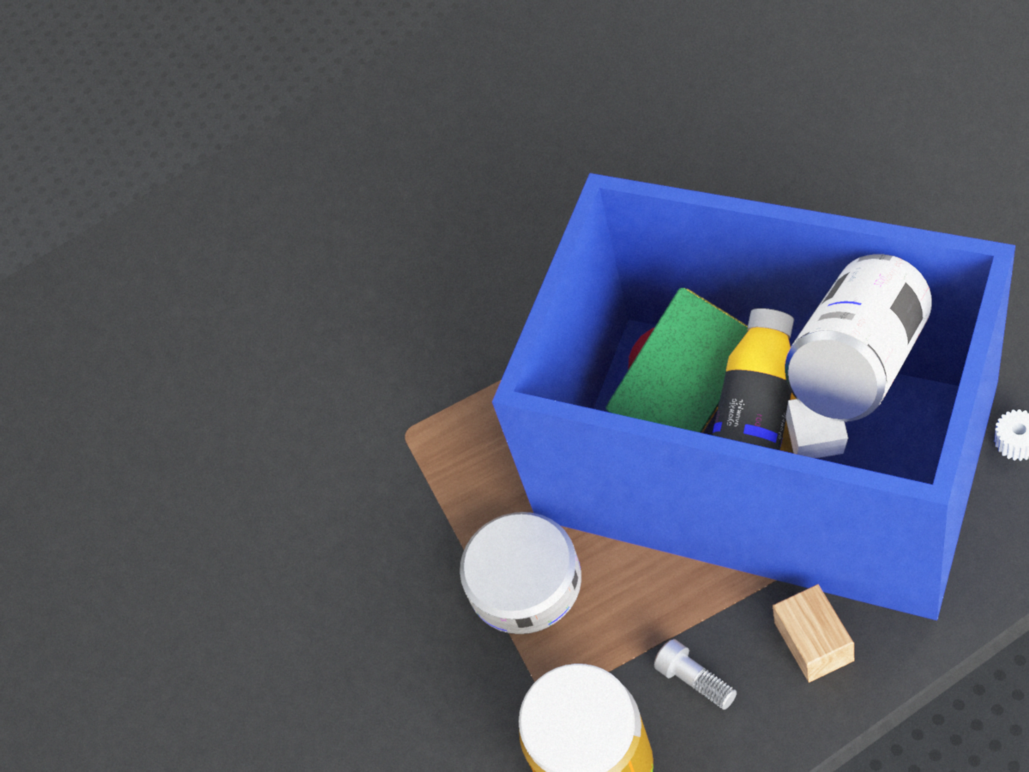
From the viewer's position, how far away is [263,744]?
1.134 meters

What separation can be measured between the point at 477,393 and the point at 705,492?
0.271 m

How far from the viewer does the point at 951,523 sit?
1.017 metres

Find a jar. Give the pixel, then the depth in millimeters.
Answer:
(582, 724), 997 millimeters

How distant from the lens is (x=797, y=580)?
1.115 meters

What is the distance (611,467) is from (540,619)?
133 millimetres

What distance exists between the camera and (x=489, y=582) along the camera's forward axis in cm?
112.9

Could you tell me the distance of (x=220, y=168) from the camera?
4.753 ft

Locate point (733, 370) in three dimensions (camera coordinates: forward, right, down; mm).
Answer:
(1079, 150, -10)

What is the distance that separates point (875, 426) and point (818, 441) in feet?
0.513

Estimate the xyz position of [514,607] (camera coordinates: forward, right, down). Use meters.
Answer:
(1.115, 0.000, 0.157)

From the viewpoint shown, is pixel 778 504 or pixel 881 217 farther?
pixel 881 217

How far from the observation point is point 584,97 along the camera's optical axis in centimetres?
141.2

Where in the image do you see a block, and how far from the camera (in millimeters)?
(814, 432), 1038 millimeters

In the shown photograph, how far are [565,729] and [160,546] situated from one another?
0.405 m

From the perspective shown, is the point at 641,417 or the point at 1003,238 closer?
the point at 641,417

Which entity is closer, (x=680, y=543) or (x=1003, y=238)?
(x=680, y=543)

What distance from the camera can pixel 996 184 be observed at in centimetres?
127.7

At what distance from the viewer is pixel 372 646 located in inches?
45.67
